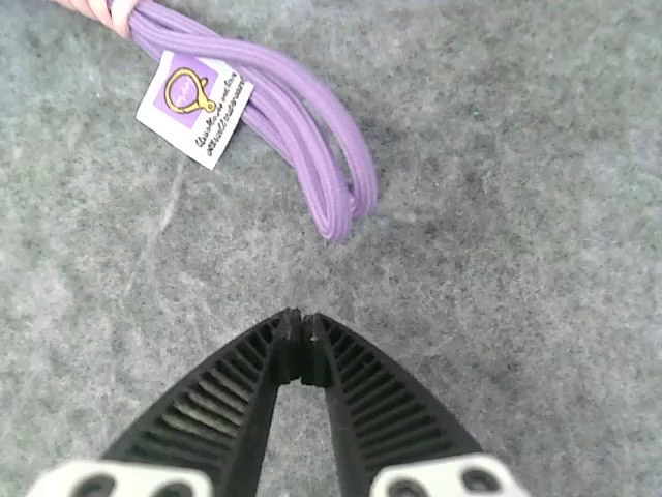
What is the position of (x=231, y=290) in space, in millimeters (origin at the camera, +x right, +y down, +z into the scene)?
(-33, 12, 141)

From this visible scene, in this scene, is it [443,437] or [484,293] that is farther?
[484,293]

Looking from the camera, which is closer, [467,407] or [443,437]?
[443,437]

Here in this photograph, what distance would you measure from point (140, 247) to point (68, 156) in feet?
0.12

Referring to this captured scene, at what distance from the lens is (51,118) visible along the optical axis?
14.9cm

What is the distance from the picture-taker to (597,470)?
133 millimetres

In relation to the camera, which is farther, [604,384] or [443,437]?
[604,384]

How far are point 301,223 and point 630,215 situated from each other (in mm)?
101

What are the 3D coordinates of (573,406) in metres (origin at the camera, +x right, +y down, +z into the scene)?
(0.067, 0.045, 0.135)

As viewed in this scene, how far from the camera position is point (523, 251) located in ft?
0.47

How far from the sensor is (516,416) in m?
0.14

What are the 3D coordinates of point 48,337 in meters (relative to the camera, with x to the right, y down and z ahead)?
(-0.087, 0.026, 0.138)

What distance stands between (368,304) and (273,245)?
3.4 centimetres

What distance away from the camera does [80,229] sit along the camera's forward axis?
0.469 ft

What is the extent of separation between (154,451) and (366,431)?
0.125 ft

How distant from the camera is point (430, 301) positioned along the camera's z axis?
0.459 feet

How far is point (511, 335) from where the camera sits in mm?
138

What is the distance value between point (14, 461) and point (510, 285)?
0.15m

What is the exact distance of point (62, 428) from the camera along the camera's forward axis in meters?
0.14

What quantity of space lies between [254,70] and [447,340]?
9.9 cm

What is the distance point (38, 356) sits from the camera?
0.451ft
